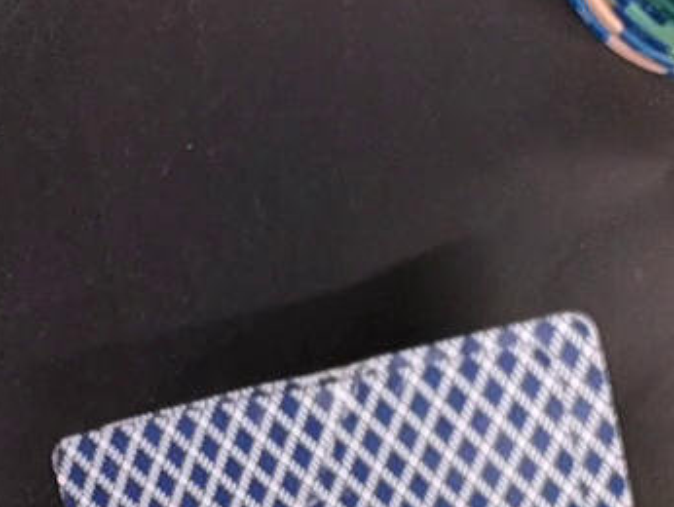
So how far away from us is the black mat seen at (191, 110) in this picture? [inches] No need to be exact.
4 in.
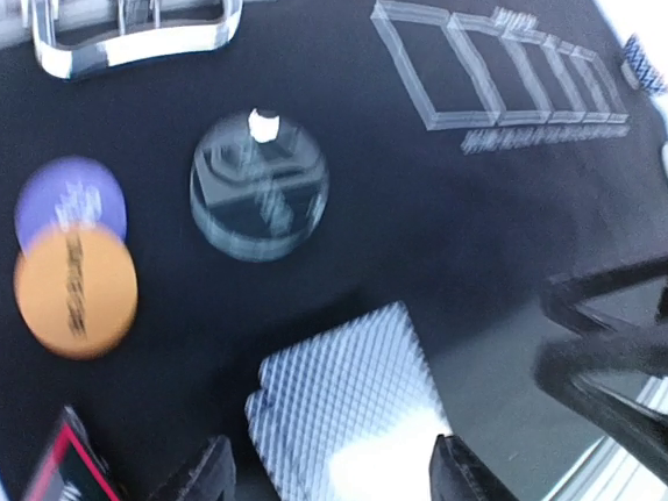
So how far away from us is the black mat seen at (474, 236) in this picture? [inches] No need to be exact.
9 in.
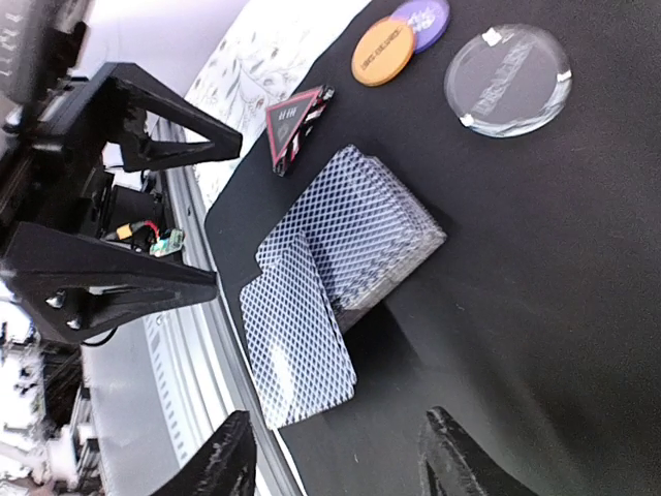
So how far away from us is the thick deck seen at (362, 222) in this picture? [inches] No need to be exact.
6 in.
